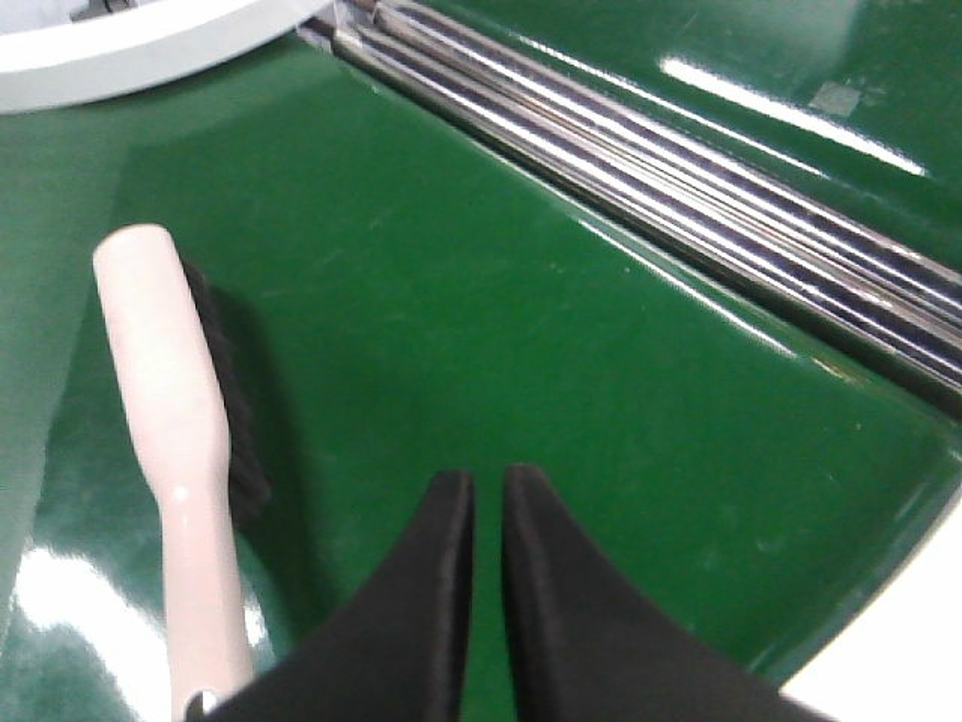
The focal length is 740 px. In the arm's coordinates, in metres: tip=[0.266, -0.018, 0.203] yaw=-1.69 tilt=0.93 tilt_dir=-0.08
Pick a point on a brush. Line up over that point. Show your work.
Brush: pixel (175, 406)
Where the gripper would land: (498, 688)
Error right in the picture: about -0.126 m
Error up in the picture: about 0.095 m
Picture right, in the arm's axes = (cos(yaw), sin(yaw)) = (cos(-1.69), sin(-1.69)) = (-0.119, -0.993)
Picture up, in the arm's axes = (-sin(yaw), cos(yaw)) = (0.993, -0.119)
Move = error right * picture right + error up * picture up = -0.126 * (-0.119, -0.993) + 0.095 * (0.993, -0.119) = (0.109, 0.114) m
Goal = tip + move = (0.266, -0.018) + (0.109, 0.114) = (0.375, 0.096) m
Length of the move = sqrt(0.109^2 + 0.114^2) = 0.158 m
Lined up before moving (within 0.02 m)? 0.158 >= 0.02, so no
